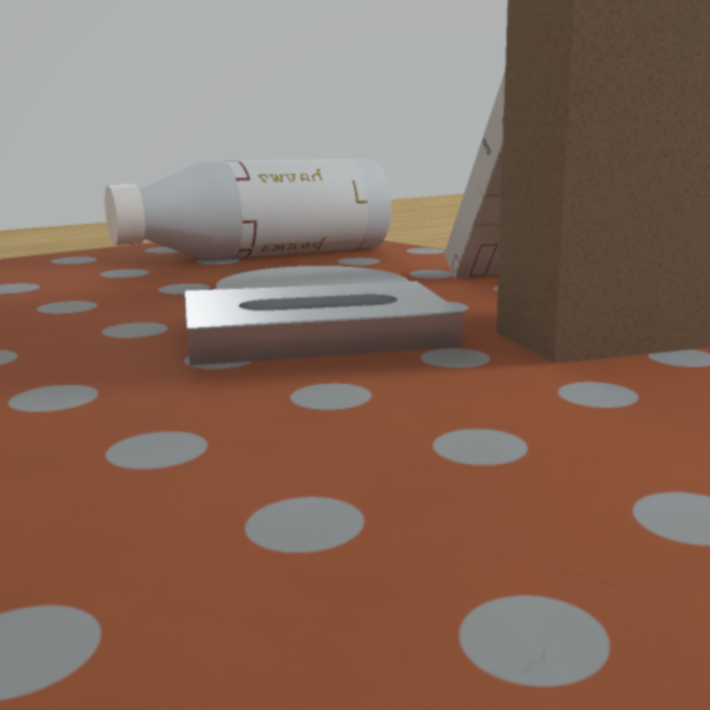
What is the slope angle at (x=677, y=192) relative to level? Approx. 90°
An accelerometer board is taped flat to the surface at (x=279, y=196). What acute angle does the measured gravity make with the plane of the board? Approx. 19°
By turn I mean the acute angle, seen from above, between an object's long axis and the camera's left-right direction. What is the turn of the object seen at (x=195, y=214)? Approx. 26°
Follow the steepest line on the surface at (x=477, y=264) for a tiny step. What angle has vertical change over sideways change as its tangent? Approx. 53°
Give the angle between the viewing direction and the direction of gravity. Approx. 74°
